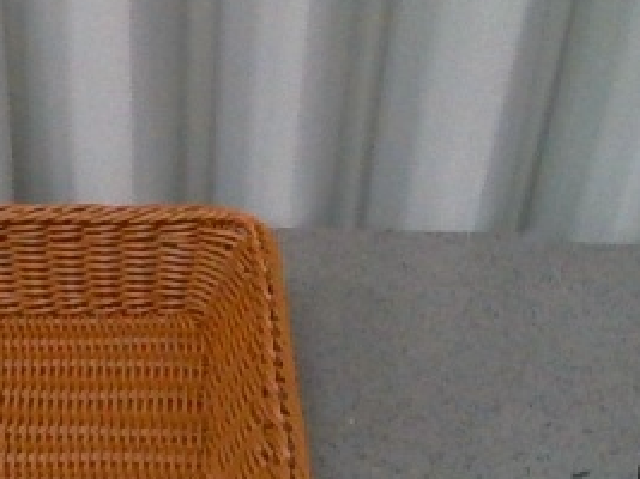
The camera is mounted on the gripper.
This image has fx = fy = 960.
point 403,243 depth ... 71 cm
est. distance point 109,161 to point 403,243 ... 22 cm
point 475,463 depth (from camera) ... 51 cm
